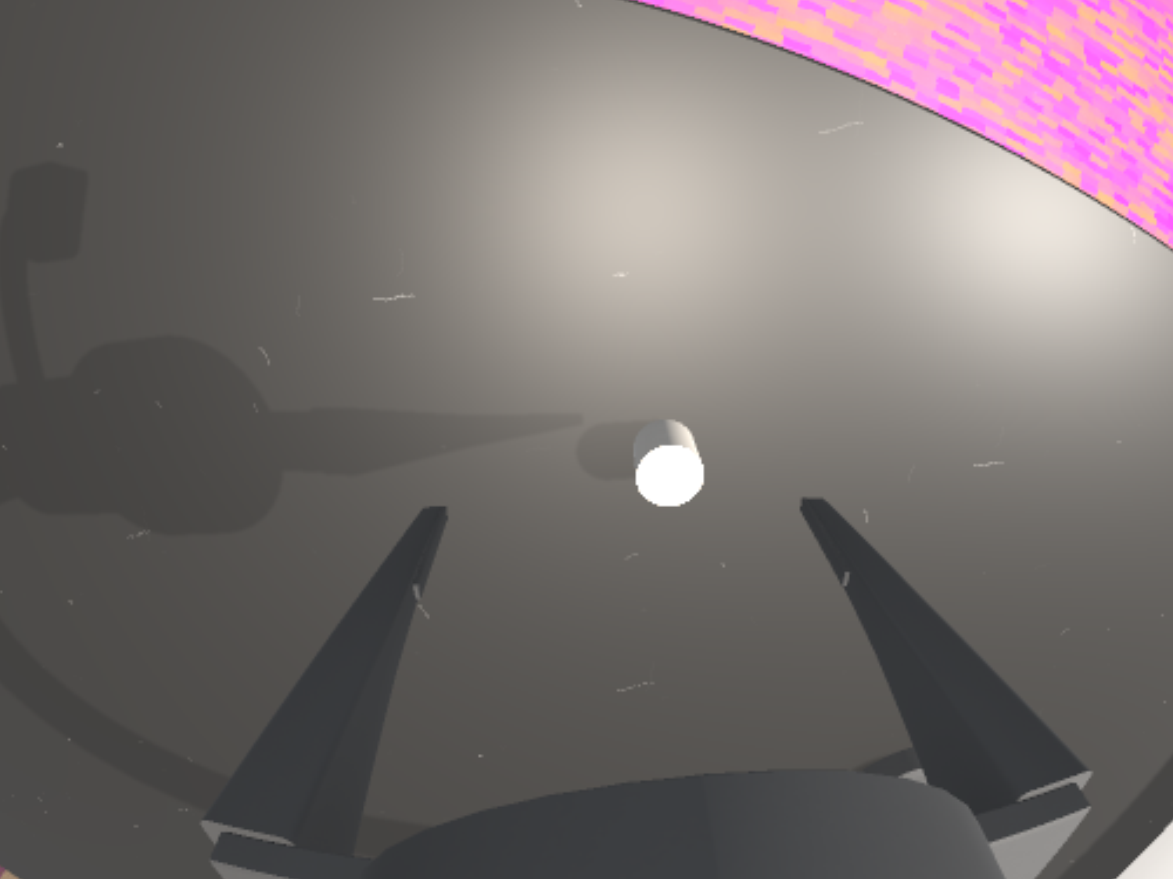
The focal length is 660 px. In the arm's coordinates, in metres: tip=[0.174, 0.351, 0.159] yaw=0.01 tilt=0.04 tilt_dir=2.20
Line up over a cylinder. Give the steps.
Cylinder: pixel (667, 462)
Spot straight below the gripper: (619, 410)
Gap right in the picture ≈ 0.016 m
Gap up in the picture ≈ -0.010 m
Picture right, in the arm's axes = (cos(yaw), sin(yaw)) = (cos(0.01), sin(0.01)) = (1.000, 0.010)
Picture up, in the arm's axes = (-sin(yaw), cos(yaw)) = (-0.010, 1.000)
Move = gap right * picture right + gap up * picture up = 0.016 * (1.000, 0.010) + (-0.010) * (-0.010, 1.000) = (0.016, -0.010) m
Target = tip + move = (0.174, 0.351) + (0.016, -0.010) = (0.190, 0.341) m
Distance to move = sqrt(0.016^2 + (-0.010)^2) = 0.019 m
Lined up before the move (within 0.02 m)? 0.019 < 0.02, so yes
